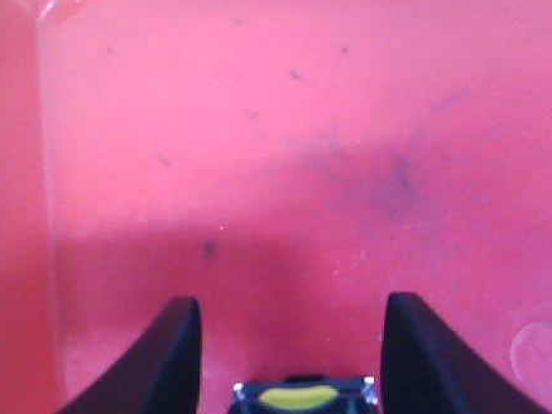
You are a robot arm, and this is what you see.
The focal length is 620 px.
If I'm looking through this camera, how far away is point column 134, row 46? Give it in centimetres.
Maybe 17.4 cm.
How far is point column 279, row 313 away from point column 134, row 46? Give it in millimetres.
I get 84 mm.
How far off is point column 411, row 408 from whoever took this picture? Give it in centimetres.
Looks like 10.2 cm.
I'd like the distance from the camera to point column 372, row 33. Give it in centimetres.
Roughly 17.1 cm.
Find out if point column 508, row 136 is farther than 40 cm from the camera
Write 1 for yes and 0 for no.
0
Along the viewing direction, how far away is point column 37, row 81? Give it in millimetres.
Its depth is about 173 mm.
